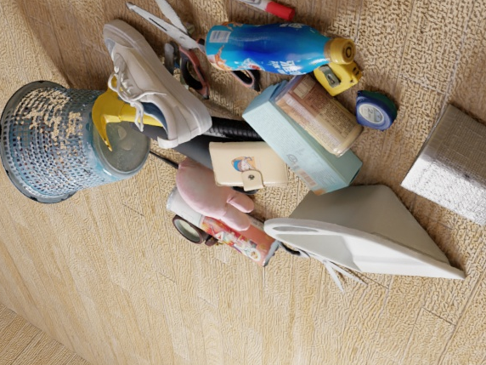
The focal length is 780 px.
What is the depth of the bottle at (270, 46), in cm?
98.6
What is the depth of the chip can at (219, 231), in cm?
142.4
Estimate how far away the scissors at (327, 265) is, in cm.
136.2
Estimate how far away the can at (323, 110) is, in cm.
104.3
